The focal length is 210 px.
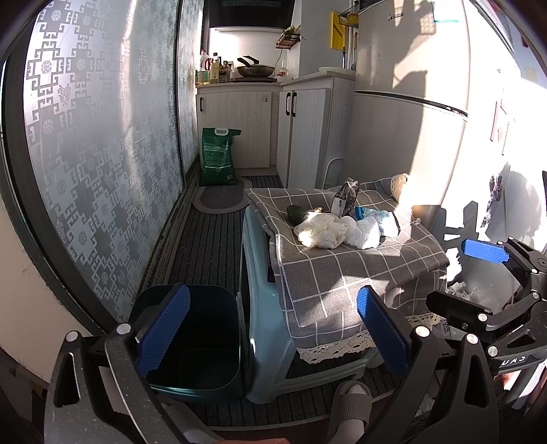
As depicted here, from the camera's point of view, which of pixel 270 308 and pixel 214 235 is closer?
pixel 270 308

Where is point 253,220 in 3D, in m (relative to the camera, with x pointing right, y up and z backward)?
(-0.030, 0.010, -0.353)

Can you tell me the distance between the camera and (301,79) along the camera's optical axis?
768mm

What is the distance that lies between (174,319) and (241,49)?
80.90 inches

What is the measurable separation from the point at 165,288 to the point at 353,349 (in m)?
0.38

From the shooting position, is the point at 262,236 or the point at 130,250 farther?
the point at 130,250

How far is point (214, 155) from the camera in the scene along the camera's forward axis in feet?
4.49

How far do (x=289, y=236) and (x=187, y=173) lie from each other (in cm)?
126.1

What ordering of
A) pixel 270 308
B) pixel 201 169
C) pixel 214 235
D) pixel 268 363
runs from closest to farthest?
pixel 270 308
pixel 268 363
pixel 214 235
pixel 201 169

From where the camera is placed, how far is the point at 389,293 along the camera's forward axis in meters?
0.23

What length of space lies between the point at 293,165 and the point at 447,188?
33.38 inches

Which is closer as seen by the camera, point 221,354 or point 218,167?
point 221,354

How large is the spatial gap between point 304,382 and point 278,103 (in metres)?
1.53

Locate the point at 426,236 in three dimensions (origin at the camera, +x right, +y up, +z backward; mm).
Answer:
(260, -18, -281)

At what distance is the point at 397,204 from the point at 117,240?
66.6 cm

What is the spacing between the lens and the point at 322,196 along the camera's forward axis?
0.37m

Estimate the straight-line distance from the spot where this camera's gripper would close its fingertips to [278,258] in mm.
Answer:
97

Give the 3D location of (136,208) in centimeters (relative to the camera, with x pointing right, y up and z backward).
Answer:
(-42.5, 5.6, -56.2)

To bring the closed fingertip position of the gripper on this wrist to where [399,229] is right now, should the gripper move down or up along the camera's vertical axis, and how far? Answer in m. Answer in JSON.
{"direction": "up", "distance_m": 0.030}

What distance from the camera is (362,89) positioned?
18.19 inches

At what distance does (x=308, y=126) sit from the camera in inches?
30.37

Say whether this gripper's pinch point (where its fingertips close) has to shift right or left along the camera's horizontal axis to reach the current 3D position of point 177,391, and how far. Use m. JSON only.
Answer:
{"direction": "left", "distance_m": 0.149}

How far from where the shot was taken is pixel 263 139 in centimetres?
146.1

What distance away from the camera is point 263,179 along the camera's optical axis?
1569mm

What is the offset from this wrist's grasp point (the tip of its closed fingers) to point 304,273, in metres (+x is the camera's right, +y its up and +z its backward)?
(0.036, -0.016, -0.089)

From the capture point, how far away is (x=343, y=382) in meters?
0.43

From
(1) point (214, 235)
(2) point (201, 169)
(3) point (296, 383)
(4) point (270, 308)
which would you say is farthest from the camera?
(2) point (201, 169)
